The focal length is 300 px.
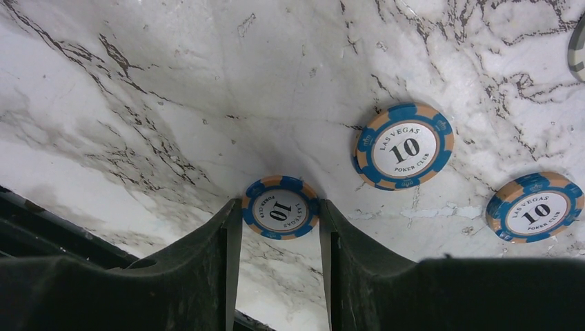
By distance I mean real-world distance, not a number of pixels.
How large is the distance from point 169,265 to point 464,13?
0.122 metres

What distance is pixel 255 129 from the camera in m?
0.130

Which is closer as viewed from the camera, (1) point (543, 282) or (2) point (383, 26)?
(1) point (543, 282)

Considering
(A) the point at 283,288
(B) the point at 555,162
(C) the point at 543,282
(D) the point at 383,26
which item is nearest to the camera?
(C) the point at 543,282

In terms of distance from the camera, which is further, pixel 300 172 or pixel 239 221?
pixel 300 172

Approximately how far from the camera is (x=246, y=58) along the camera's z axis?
0.114 m

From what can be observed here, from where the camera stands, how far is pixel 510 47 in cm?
10.9

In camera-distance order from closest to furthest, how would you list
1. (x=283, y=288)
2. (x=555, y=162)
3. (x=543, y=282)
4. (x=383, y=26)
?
(x=543, y=282) → (x=383, y=26) → (x=555, y=162) → (x=283, y=288)

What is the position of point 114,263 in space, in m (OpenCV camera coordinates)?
(-0.113, 0.060, 0.187)

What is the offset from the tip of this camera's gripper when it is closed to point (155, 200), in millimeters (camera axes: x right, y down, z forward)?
(-66, -2, 4)

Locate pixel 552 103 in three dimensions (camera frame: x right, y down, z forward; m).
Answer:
(0.105, -0.026, 0.120)

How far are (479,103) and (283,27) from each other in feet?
0.276

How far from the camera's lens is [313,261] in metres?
0.174

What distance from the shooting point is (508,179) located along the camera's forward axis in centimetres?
14.0

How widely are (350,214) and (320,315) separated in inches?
3.64

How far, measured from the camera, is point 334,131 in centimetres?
12.9

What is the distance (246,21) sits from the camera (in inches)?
4.21

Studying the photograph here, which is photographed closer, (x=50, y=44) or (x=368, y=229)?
(x=50, y=44)

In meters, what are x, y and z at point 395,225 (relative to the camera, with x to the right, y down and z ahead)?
(0.054, 0.031, 0.158)

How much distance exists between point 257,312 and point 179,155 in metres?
0.126

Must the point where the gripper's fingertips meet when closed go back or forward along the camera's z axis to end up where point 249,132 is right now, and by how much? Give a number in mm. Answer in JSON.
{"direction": "back", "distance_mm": 19}

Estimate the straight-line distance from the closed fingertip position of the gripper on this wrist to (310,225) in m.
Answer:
0.018

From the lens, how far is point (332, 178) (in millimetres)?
142

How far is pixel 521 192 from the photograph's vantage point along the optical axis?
0.136 metres

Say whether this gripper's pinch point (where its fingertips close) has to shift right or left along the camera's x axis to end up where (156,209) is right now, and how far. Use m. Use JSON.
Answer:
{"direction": "left", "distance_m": 0.067}

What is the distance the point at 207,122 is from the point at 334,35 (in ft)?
0.204

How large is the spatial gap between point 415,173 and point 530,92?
0.054 meters
